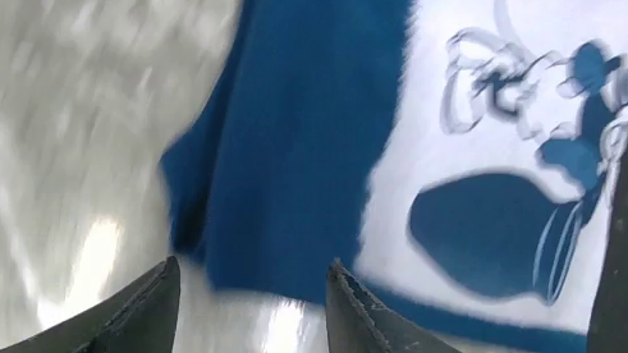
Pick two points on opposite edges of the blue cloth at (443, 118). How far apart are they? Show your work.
Physical size ≈ 19.1 cm
Opposite edges: (223, 73), (620, 155)
Size in the image = sqrt((620 - 223)^2 + (155 - 73)^2) = 405 px
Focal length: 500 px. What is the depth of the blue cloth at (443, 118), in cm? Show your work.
Distance from the camera = focal length * physical size / size in the image = 500 * 19.1 / 405 = 23.6 cm
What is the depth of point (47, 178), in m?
0.23
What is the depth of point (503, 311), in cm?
22.9
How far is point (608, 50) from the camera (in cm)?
23.0
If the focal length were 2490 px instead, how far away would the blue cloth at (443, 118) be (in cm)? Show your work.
Distance from the camera = focal length * physical size / size in the image = 2490 * 19.1 / 405 = 117.4 cm
